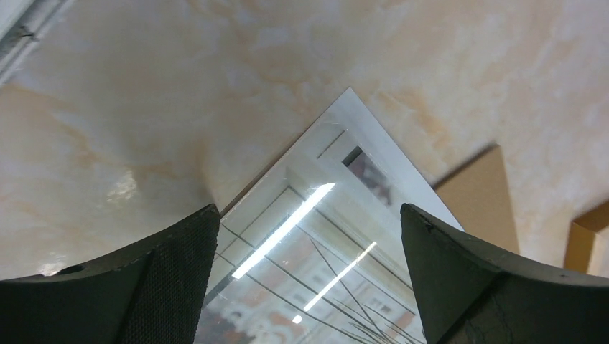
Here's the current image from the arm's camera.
Judging from the image, how far is pixel (x=500, y=206) from pixel (x=457, y=59)? Use inches. Answer: About 4.7 inches.
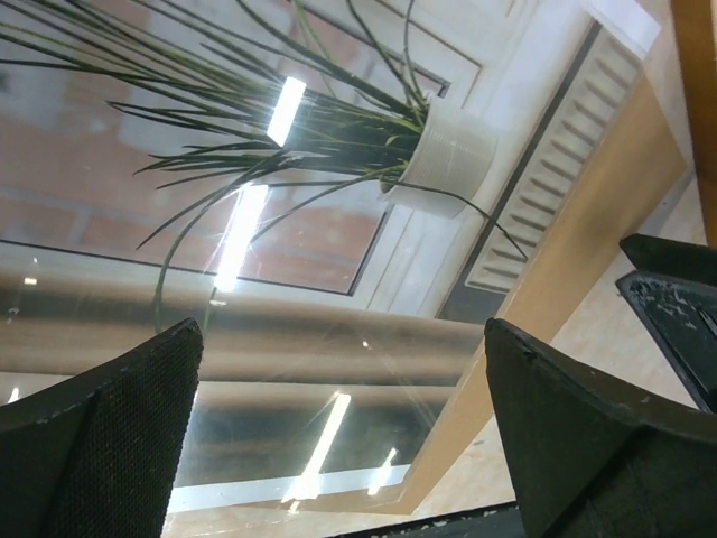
Judging from the image, how far is pixel (x=301, y=509) from pixel (x=558, y=321)? Use inches. Answer: About 8.0 inches.
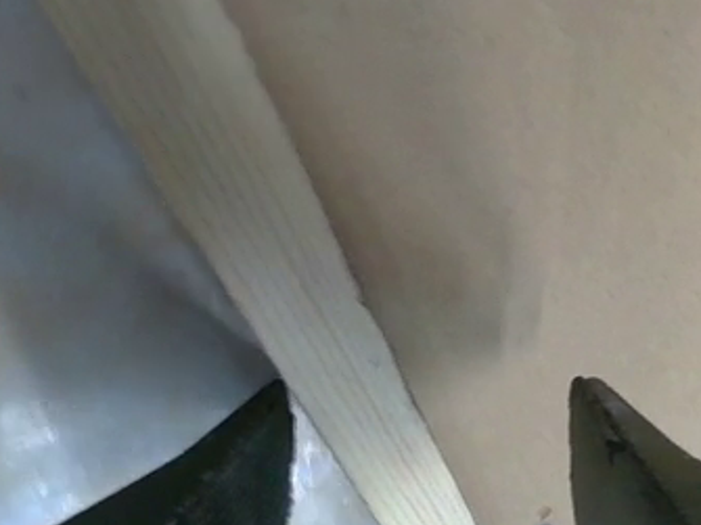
Judging from the image, how far is pixel (x=390, y=285) from pixel (x=660, y=371)? Use inches. Answer: About 3.6 inches.
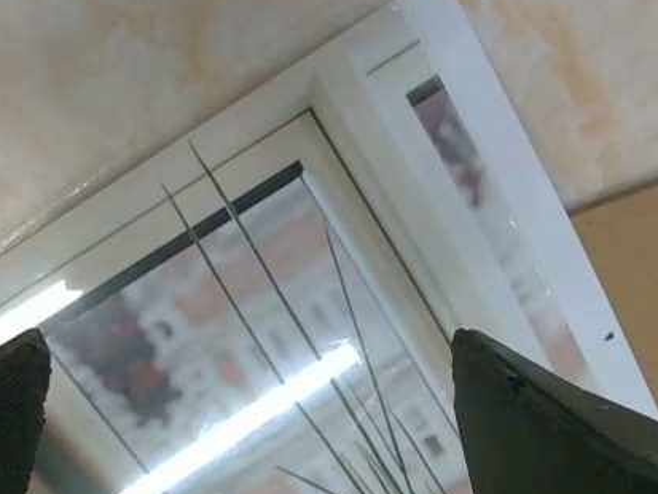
Judging from the image, how far is pixel (x=386, y=231) from pixel (x=569, y=8)? Use inches. Answer: About 3.5 inches.
